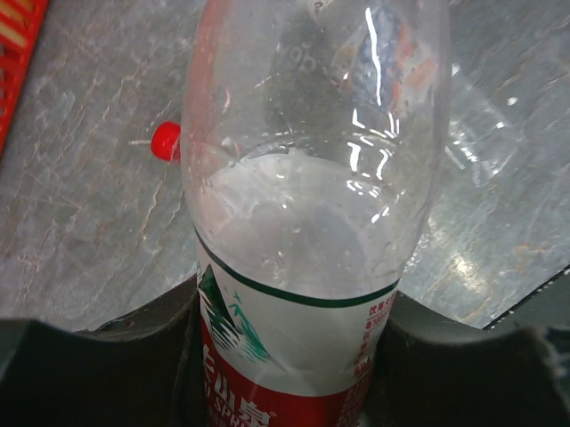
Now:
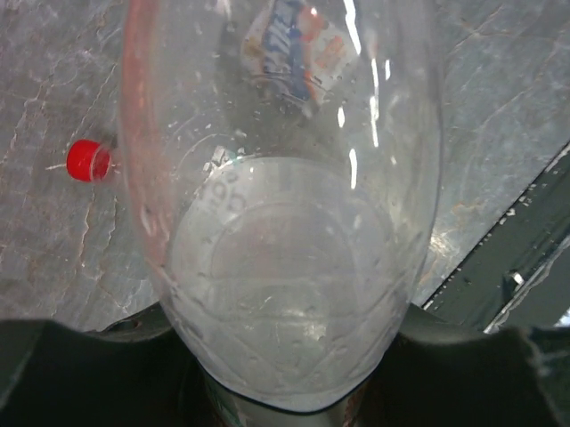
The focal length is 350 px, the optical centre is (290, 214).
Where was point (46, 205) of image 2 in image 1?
[122, 176]
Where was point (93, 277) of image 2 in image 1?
[151, 251]
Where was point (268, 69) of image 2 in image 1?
[355, 81]
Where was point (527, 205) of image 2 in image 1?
out of view
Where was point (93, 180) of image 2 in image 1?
[171, 160]
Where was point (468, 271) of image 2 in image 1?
[521, 316]
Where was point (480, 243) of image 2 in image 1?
[539, 289]
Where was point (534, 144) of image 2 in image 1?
out of view
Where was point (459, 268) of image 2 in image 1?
[511, 310]
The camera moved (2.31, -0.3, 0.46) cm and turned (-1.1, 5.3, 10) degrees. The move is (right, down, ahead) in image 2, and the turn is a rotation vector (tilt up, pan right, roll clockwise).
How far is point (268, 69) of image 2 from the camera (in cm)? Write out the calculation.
Match in image 1: (355, 81)
Lens distortion: small
Without the rotation = (355, 81) rotated by (1.1, -5.3, -10) degrees = (298, 68)
Shift in x = 298 - 268 = 30 px
Pixels from centre = 298 - 290 = 8 px
Depth = (focal length * move right - pixels from centre * move ahead) / shift = (350 * 2.31 - 8 * 0.46) / 30 = (808.5 - 3.68) / 30 = 804.82 / 30 = 26.8 cm
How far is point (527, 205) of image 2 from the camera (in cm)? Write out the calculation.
Match in image 1: out of view, so can't triangulate
Estimated depth ~ 33.1 cm
